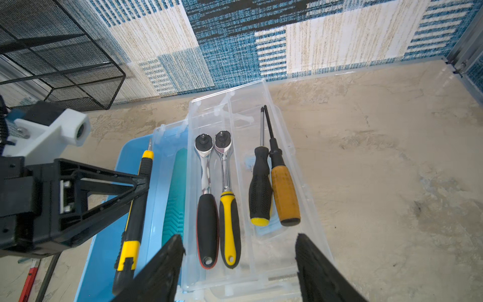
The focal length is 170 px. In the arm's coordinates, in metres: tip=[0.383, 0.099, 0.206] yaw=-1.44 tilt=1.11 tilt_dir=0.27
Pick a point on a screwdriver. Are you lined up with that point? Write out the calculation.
Screwdriver: at (282, 183)
Spot straight below the gripper: (272, 266)
Offset right in the image: about 0.030 m
Offset up in the image: about 0.060 m
Image right, in the arm's axes = (cos(yaw), sin(yaw)) = (cos(-1.44), sin(-1.44)) = (0.130, -0.991)
Image up, in the arm's axes = (-sin(yaw), cos(yaw)) = (0.991, 0.130)
Move = offset right * image right + offset up * image up = 0.030 * (0.130, -0.991) + 0.060 * (0.991, 0.130) = (0.063, -0.022) m
Goal = tip + move = (0.383, 0.099) + (0.063, -0.022) = (0.446, 0.077) m
Distance to move = sqrt(0.063^2 + (-0.022)^2) = 0.067 m
Lined up (within 0.02 m)? 0.067 >= 0.02, so no
